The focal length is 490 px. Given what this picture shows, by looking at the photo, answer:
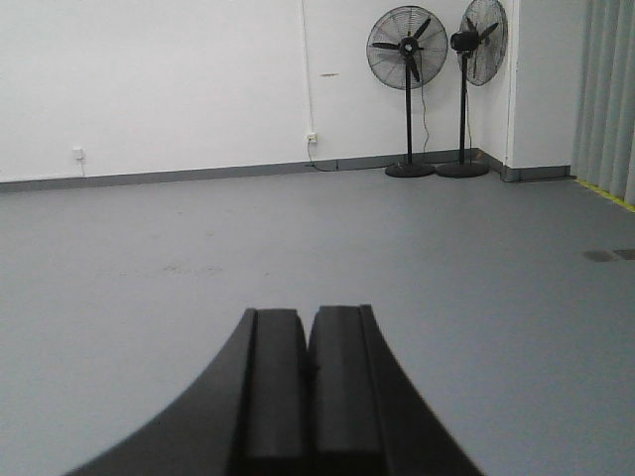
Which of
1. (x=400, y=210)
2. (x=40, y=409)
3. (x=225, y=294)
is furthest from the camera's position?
(x=400, y=210)

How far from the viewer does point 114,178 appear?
14.083ft

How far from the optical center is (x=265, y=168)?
4.178 meters

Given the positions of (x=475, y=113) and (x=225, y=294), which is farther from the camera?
(x=475, y=113)

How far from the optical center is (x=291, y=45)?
151.87 inches

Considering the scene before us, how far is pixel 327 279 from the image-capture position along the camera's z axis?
2217mm

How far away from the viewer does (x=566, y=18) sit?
2989 millimetres

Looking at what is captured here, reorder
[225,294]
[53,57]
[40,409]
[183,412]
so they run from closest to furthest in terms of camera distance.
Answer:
[183,412] → [40,409] → [225,294] → [53,57]

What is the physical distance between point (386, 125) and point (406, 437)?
4025 mm

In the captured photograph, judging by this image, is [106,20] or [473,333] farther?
[106,20]

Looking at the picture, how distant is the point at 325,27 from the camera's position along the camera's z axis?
3797mm

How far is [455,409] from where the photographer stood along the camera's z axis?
1386mm

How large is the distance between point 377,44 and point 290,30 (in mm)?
681

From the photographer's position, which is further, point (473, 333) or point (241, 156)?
point (241, 156)

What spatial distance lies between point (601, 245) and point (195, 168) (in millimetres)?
3051

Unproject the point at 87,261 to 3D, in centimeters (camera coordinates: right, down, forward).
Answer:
(-117.3, 25.1, 268.2)

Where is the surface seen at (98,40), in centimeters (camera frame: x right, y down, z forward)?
(-162.9, -137.9, 393.2)

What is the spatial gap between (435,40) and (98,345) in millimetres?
3099

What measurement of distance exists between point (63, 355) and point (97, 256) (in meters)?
0.991

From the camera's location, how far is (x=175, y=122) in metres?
4.112

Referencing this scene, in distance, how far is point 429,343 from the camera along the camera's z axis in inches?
66.38

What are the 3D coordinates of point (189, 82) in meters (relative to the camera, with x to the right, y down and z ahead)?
(-0.939, -1.066, 3.999)

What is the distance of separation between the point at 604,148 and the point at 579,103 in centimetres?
42.5
